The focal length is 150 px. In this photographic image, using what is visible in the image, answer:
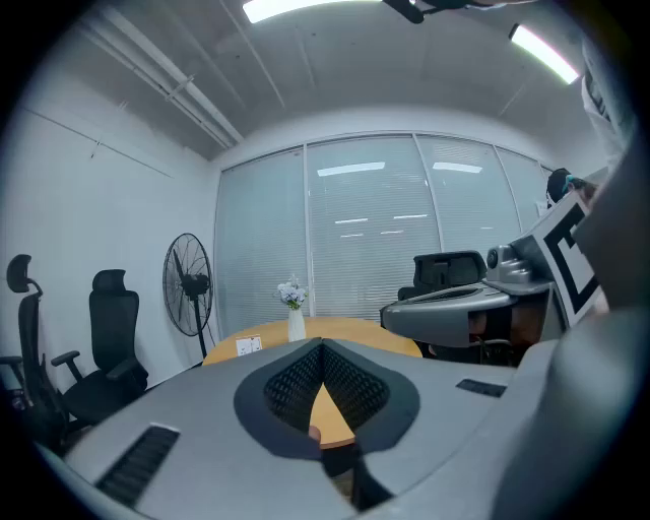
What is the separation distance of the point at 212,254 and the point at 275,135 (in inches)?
60.80

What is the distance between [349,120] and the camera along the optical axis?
128.7 centimetres

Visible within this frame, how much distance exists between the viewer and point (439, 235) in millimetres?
1082

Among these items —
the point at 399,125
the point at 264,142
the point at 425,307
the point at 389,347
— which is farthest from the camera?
the point at 264,142

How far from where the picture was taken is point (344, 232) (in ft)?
4.057

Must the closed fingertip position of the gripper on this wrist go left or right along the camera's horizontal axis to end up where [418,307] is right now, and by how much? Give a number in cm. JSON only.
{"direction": "right", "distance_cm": 5.9}

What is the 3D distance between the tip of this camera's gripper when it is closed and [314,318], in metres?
1.143

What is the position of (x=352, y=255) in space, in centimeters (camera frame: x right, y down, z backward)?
(22.4, -3.7, -121.3)

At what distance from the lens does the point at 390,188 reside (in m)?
1.183

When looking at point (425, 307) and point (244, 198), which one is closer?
point (425, 307)

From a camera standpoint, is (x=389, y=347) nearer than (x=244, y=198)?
Yes

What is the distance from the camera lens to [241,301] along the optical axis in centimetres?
139.8

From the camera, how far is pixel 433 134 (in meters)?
1.100

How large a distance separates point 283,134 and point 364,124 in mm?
887

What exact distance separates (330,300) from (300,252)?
0.476 metres

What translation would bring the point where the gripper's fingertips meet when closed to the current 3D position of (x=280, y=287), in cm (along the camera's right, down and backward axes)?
(-17.9, 5.5, -46.7)

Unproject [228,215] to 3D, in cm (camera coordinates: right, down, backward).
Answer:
(-107.1, -48.9, -149.5)

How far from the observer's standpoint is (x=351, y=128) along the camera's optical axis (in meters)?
1.273

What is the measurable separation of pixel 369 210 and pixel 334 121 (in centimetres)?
112.7

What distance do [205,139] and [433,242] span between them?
9.876 feet

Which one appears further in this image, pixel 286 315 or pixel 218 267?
pixel 218 267

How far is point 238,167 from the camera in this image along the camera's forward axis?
1523 millimetres

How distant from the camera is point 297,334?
581 millimetres

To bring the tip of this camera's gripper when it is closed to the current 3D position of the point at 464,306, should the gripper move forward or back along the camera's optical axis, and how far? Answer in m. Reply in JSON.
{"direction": "back", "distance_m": 0.038}

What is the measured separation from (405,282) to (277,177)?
152.8 cm

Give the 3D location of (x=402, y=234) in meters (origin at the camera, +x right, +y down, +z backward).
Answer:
(0.624, -0.209, -1.145)

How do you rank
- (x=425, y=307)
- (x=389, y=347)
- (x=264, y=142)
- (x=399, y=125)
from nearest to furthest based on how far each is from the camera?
(x=425, y=307) < (x=389, y=347) < (x=399, y=125) < (x=264, y=142)
